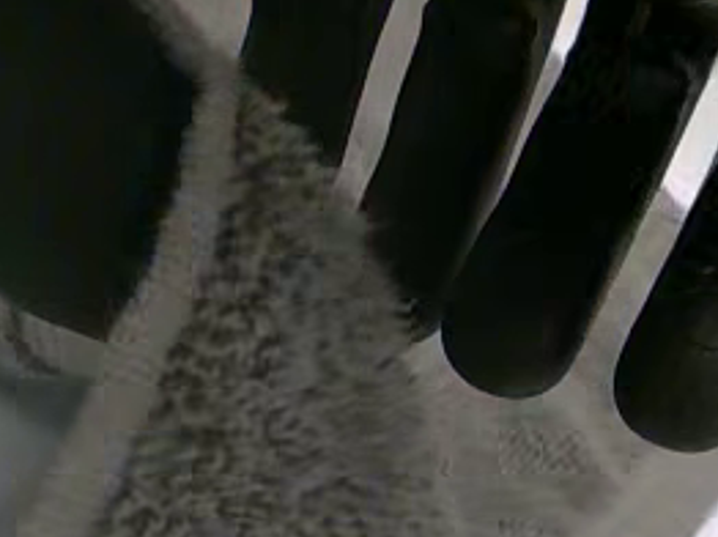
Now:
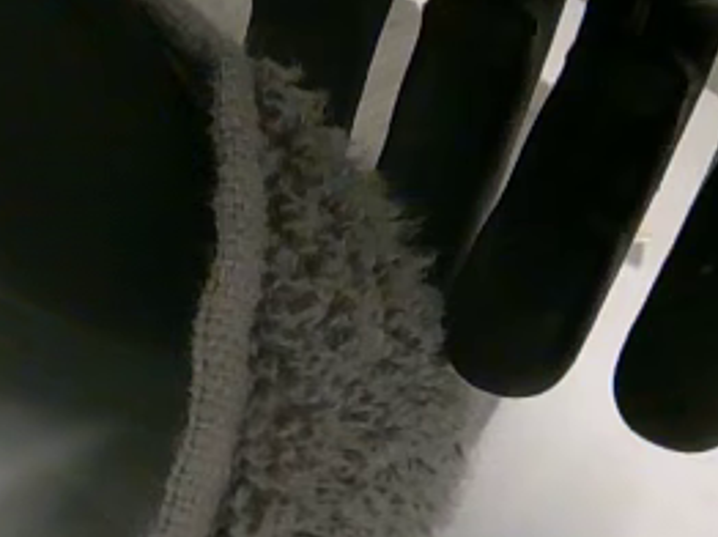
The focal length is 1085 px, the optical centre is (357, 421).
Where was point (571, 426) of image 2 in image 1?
out of view
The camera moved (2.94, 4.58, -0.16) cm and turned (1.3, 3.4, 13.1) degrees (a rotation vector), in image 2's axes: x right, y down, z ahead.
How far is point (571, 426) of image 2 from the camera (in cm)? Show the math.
In image 1: out of view, so can't triangulate
Estimated depth ≈ 26.2 cm
